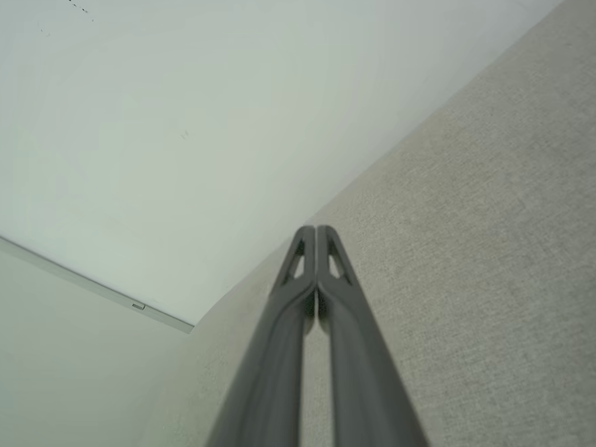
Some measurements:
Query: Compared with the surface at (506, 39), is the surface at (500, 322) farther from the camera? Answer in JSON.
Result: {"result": false}
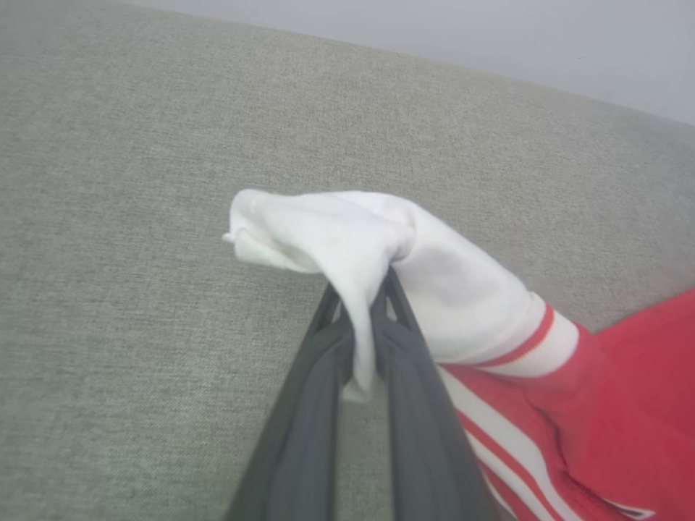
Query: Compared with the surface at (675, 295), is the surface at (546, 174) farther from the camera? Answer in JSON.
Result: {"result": true}
